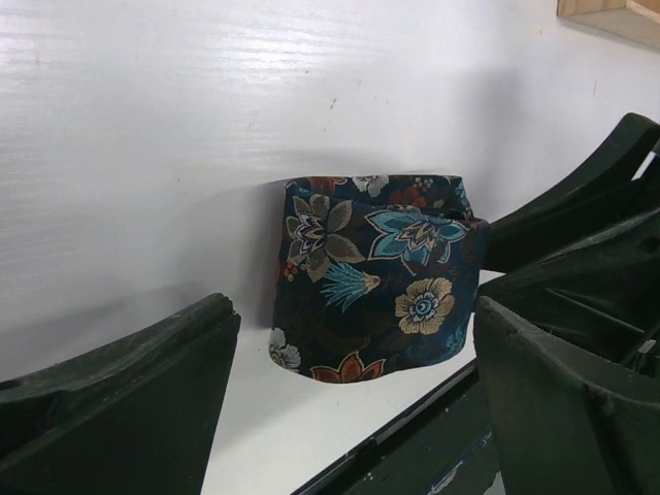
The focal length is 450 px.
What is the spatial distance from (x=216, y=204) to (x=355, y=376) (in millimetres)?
83

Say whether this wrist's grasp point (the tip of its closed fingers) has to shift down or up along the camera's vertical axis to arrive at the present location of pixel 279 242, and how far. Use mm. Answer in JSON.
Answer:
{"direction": "up", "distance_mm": 20}

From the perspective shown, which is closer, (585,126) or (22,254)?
(22,254)

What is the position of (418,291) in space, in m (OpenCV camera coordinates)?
(0.033, 0.016, 0.162)

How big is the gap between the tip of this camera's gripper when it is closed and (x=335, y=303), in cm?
1.1

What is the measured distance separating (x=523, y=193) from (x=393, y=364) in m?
0.24

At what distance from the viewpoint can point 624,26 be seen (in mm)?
366

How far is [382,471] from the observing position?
28.5 centimetres

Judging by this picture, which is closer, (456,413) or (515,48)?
(515,48)

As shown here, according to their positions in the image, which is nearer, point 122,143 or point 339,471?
point 122,143

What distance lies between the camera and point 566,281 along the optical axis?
197mm

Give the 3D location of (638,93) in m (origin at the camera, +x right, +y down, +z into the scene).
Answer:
(0.379, -0.189, 0.516)

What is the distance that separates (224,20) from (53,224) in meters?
0.09

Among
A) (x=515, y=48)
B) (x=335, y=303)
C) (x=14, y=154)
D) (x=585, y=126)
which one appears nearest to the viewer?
(x=14, y=154)

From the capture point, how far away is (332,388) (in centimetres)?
23.9

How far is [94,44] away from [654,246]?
0.22 metres

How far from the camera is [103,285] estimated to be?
152 mm

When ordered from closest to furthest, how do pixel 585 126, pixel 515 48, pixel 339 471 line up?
pixel 339 471
pixel 515 48
pixel 585 126

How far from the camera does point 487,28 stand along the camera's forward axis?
0.27 metres

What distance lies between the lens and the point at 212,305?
132 mm

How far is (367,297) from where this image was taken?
0.518 feet

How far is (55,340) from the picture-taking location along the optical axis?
146 millimetres

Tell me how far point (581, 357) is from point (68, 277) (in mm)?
145

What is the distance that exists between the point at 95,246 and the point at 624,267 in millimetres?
211

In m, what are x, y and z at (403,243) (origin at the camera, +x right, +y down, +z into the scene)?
(0.026, -0.001, 0.155)

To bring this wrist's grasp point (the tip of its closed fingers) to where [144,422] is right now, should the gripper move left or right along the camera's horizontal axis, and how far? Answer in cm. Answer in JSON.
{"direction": "left", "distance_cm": 4.5}

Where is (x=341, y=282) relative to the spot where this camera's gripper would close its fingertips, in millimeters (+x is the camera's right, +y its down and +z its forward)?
(-3, -6, 7)
